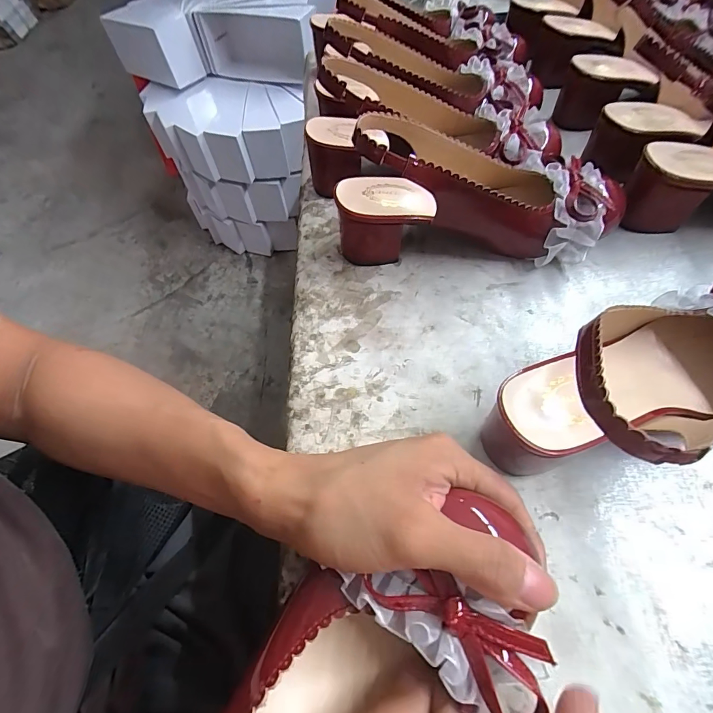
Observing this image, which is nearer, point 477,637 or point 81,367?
point 477,637

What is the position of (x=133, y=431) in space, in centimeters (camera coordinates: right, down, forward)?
(-13.1, 4.4, 22.7)

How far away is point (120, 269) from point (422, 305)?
1396 mm

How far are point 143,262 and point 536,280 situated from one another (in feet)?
4.516

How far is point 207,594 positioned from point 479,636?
24.8 centimetres

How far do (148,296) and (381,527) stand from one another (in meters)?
1.386

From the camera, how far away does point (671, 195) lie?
314 millimetres

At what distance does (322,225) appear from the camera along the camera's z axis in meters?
0.369

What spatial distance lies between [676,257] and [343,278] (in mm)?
283

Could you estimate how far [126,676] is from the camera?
0.281 m

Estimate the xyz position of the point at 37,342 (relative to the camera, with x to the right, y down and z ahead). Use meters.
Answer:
(-0.216, -0.009, 0.261)

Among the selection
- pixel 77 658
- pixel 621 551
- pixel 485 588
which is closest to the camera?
pixel 485 588

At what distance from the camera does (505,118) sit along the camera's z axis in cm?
35.6

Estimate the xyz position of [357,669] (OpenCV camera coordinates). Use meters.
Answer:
(0.000, 0.149, 0.186)

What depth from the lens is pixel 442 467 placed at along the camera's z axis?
0.179 metres

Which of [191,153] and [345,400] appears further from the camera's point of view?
[191,153]

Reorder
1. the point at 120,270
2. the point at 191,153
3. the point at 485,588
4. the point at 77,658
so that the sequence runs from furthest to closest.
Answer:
the point at 120,270
the point at 191,153
the point at 77,658
the point at 485,588

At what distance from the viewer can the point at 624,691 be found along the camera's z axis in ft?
0.627

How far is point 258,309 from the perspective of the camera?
125.4 cm

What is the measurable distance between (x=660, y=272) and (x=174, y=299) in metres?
1.290

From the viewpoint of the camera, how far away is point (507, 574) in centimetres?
14.8

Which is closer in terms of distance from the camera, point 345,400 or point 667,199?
point 345,400

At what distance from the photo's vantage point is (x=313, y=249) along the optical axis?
35.3cm
